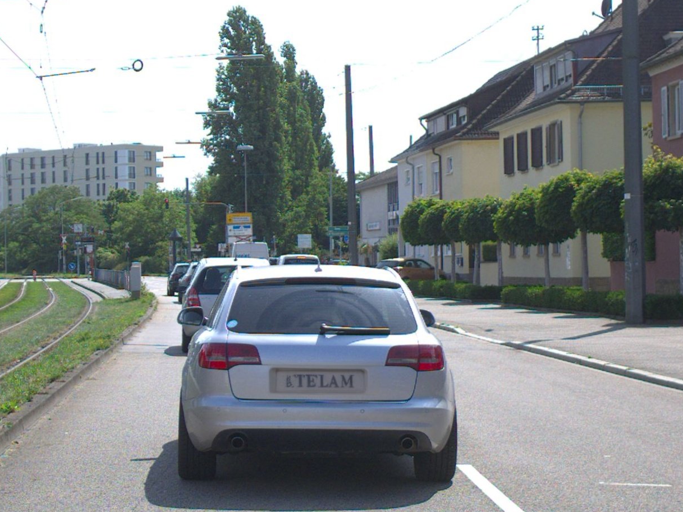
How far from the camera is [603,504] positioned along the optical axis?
1201 cm

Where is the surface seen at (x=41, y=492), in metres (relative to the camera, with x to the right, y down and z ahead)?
(-1.93, 1.51, 12.27)

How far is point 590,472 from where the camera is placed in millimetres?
13858

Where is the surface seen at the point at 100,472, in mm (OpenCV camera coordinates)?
(-1701, 1516, 13485)

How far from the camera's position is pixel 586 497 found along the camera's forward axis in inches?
487

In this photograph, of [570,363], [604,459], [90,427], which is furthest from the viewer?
[570,363]

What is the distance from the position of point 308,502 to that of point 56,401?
687 centimetres

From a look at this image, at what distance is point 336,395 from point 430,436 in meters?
0.62

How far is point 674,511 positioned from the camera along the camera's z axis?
11671 mm

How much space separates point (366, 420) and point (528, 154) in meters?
63.4

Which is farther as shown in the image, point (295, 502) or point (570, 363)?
point (570, 363)

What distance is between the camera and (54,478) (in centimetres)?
1299

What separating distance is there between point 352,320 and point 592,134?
54.1 metres

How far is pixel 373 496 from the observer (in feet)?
40.3

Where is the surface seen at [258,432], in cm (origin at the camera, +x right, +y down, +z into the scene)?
(-50, 107, 1163)

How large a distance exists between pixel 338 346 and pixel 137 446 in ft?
13.3

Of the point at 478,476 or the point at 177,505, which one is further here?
the point at 478,476

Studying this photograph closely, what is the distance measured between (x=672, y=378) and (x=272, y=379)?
13392mm

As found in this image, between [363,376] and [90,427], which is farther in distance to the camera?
[90,427]

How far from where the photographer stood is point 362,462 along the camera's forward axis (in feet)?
39.3

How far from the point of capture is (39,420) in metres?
16.6

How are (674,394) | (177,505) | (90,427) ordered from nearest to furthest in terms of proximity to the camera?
(177,505), (90,427), (674,394)

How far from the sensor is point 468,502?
12023 mm
